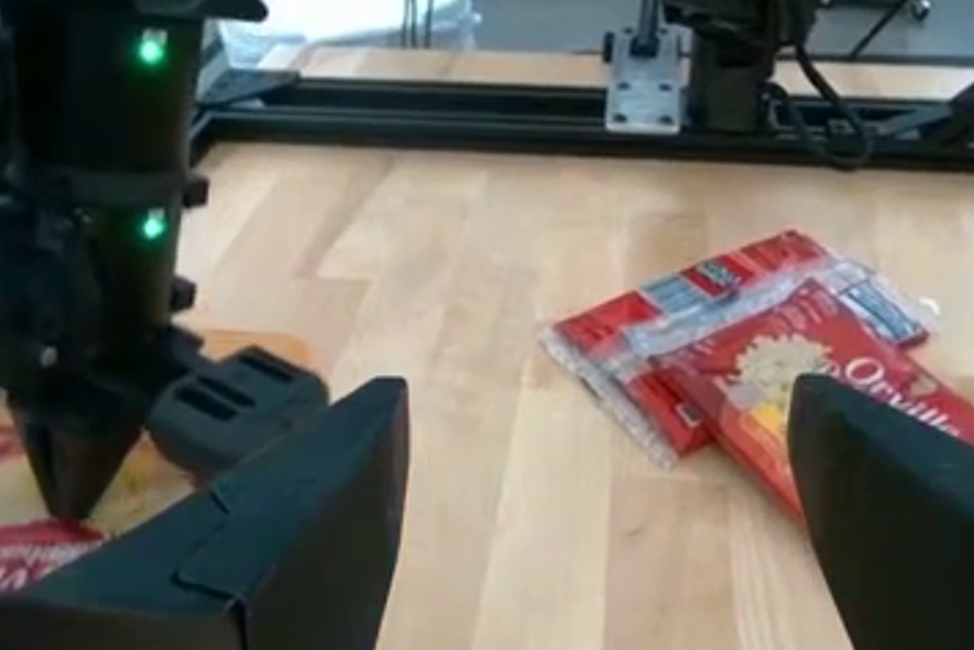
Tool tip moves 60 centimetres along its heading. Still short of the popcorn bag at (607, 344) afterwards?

Nope.

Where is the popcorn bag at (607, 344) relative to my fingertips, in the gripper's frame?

Right by 2.9 centimetres, down by 12.4 centimetres, forward by 30.0 centimetres.

